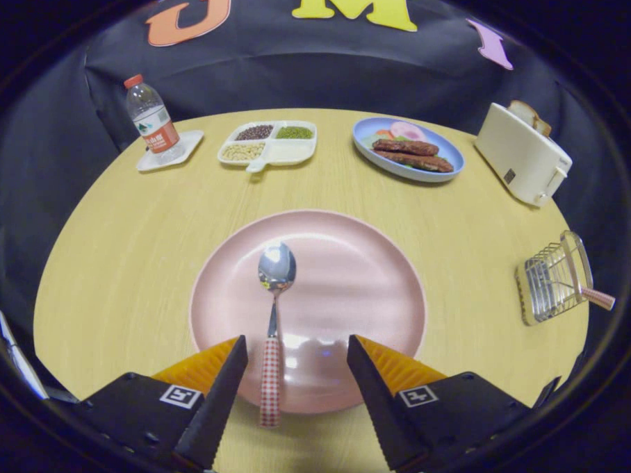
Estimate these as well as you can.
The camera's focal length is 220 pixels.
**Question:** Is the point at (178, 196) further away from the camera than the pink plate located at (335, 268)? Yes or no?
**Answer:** yes

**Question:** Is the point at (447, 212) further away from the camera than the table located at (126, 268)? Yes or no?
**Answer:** yes

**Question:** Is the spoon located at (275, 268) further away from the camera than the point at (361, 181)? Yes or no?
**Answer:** no

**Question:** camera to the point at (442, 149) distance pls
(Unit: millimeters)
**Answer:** 350 mm

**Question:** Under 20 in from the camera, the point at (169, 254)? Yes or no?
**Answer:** yes

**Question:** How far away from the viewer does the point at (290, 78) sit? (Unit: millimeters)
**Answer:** 453 mm

